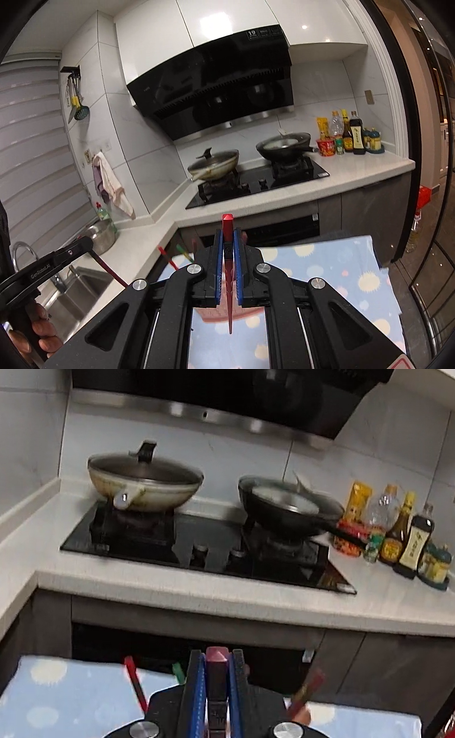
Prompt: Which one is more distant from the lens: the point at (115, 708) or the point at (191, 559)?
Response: point at (191, 559)

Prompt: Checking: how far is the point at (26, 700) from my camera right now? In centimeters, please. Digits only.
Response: 44

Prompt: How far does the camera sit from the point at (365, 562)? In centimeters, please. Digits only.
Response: 122

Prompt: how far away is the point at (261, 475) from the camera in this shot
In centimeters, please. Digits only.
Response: 128

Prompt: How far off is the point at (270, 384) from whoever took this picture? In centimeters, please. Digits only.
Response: 103

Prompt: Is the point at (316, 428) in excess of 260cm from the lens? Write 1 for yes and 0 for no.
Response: 0

